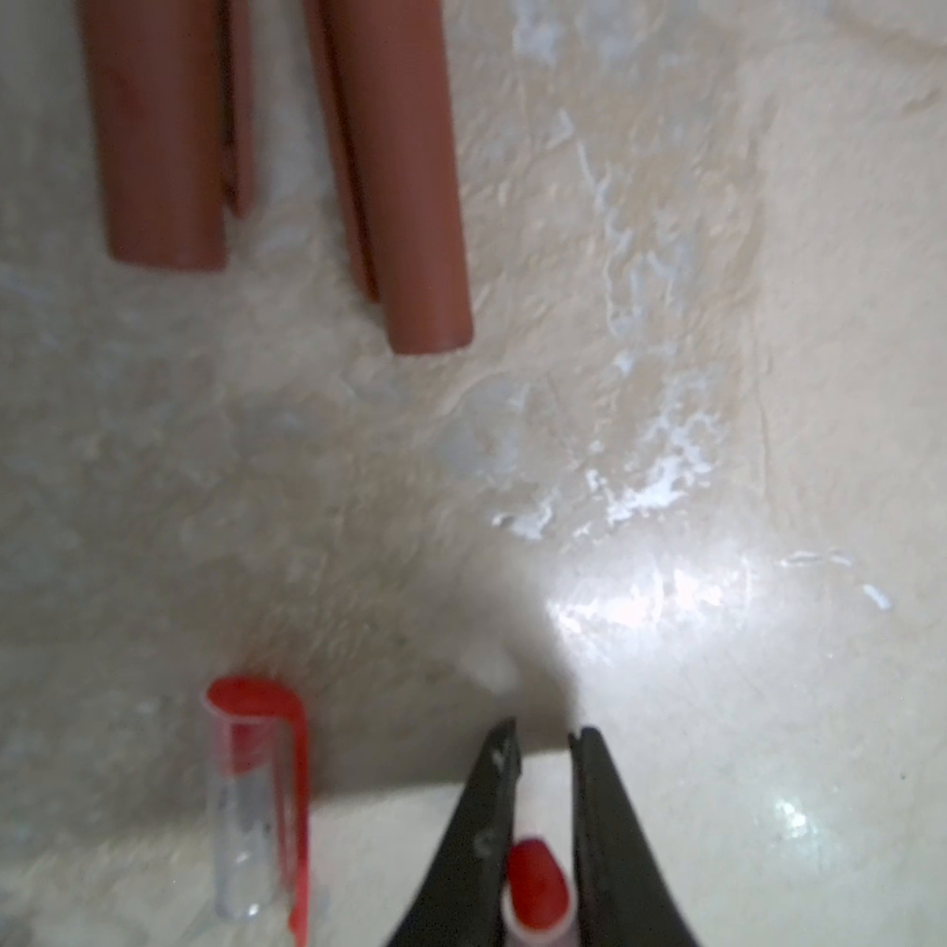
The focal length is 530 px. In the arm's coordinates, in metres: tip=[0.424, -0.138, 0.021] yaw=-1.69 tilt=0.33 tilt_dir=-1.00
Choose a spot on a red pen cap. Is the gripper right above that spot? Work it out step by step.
Red pen cap: pixel (538, 895)
Where the gripper would land: (549, 759)
Error right in the image ≈ -0.007 m
Error up in the image ≈ 0.001 m
Image right, in the arm's axes = (cos(yaw), sin(yaw)) = (cos(-1.69), sin(-1.69)) = (-0.119, -0.993)
Image up, in the arm's axes = (-sin(yaw), cos(yaw)) = (0.993, -0.119)
Move = error right × image right + error up × image up = -0.007 × (-0.119, -0.993) + 0.001 × (0.993, -0.119) = (0.002, 0.007) m
New position = tip + move = (0.424, -0.138) + (0.002, 0.007) = (0.426, -0.131) m
Length of the move = √(0.002² + 0.007²) = 0.007 m
Lined up (within 0.02 m)? 0.007 < 0.02, so yes
